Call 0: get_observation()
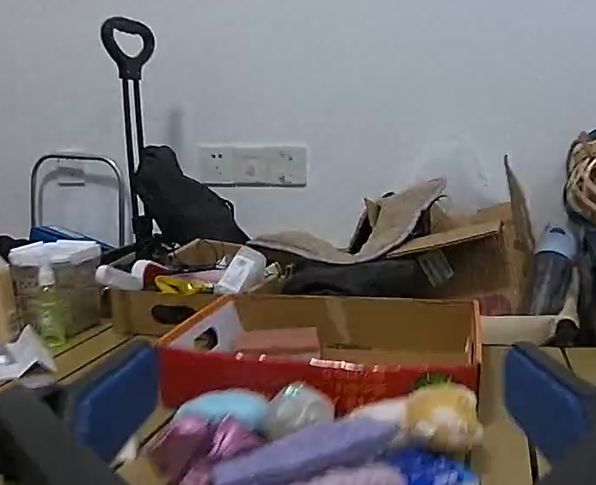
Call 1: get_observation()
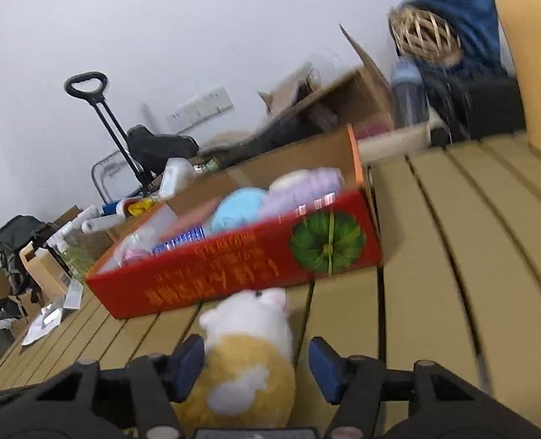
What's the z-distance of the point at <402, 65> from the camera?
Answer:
0.54 m
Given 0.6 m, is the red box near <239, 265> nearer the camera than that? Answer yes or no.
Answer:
yes
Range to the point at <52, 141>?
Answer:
1.23 m
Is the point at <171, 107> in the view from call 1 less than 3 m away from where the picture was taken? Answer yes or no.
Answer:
yes
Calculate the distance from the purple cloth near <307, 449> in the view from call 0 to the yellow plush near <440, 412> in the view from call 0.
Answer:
0.11 m
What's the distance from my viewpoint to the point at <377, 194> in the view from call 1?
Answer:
0.35 m
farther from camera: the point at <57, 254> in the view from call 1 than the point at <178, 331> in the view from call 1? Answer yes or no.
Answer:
yes
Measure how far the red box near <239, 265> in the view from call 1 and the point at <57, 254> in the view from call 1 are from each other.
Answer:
0.55 m
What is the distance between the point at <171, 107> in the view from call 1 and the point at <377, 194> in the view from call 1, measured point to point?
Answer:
0.95 m
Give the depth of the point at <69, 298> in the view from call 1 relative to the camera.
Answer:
0.49 m
